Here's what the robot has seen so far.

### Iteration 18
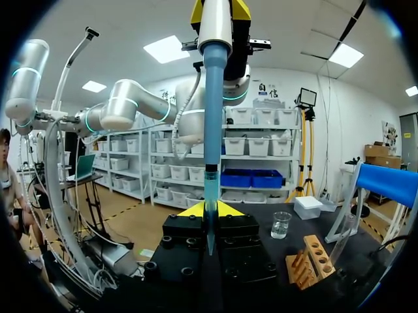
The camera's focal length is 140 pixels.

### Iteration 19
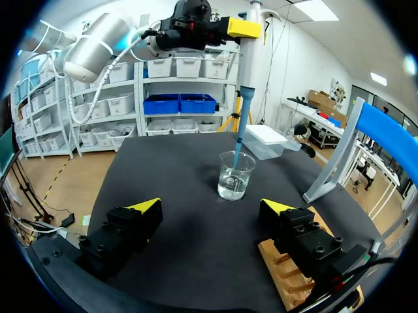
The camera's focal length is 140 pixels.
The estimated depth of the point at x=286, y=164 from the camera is 1.3 ft.
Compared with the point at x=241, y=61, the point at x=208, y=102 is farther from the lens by 4.4 ft.
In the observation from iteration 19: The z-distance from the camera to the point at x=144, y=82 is 4.1 ft.
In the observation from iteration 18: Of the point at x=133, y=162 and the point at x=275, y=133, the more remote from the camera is the point at x=133, y=162.
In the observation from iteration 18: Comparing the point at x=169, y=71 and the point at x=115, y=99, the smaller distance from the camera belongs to the point at x=115, y=99.
